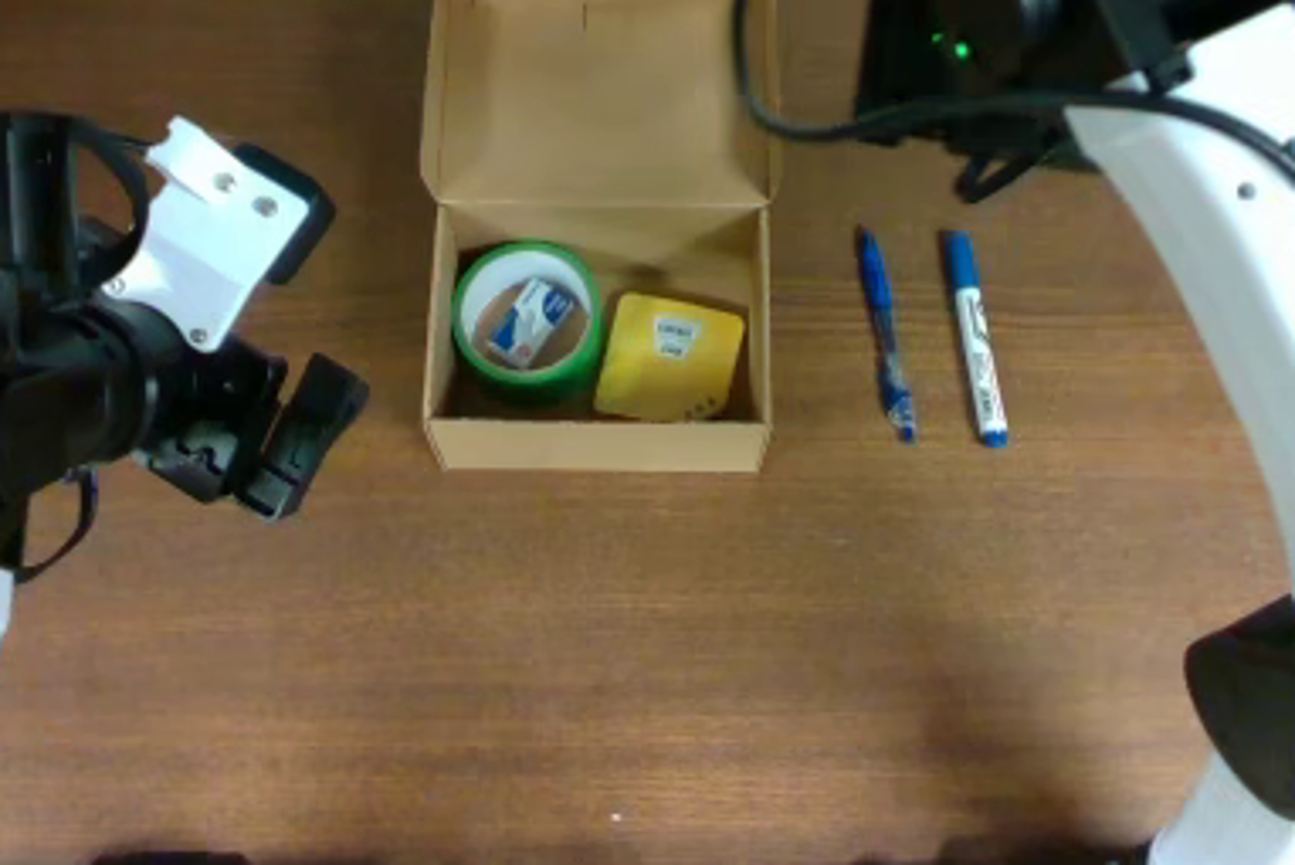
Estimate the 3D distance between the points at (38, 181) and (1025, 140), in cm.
36.1
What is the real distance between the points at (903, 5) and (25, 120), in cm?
32.7
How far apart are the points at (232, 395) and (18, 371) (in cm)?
12.9
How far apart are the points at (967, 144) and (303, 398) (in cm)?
28.0
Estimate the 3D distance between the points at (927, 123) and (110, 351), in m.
0.32
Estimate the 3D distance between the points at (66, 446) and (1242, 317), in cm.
35.7
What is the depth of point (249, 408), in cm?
58.9
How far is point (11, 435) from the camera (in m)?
0.45
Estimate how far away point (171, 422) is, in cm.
58.3
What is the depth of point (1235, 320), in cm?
44.2
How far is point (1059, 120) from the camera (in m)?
0.60
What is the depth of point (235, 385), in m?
0.59
